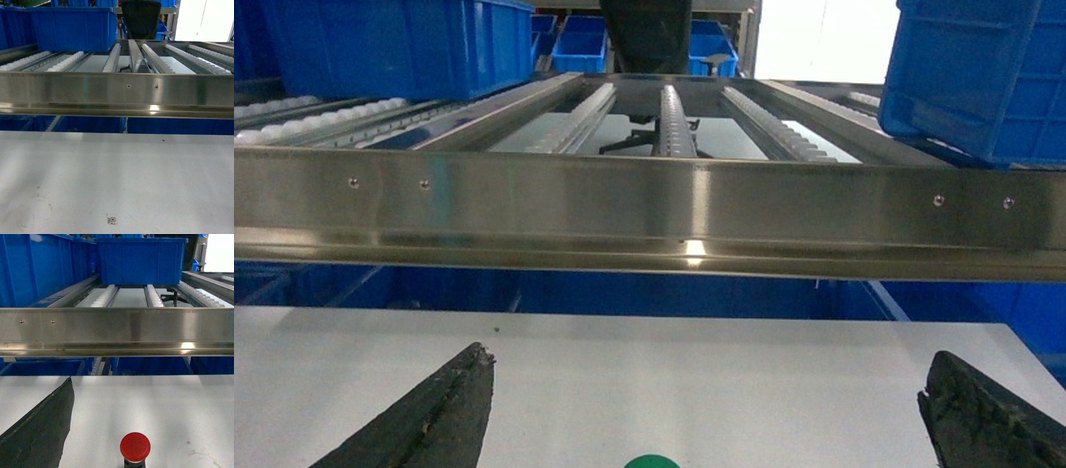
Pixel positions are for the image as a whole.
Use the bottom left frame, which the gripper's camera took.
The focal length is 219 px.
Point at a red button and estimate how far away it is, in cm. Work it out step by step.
Pixel: (135, 446)
Opposite edges: (120, 450), (150, 450)
Size in pixels = 150 - 120 = 30 px
Real size ≈ 3.7 cm
Distance = focal length * real size / size in pixels = 219 * 3.7 / 30 = 27.0 cm
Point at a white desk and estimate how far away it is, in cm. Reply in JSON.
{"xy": [180, 403], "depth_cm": 42.3}
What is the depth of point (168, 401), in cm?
42.8
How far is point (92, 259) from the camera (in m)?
0.923
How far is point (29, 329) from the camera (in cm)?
38.8
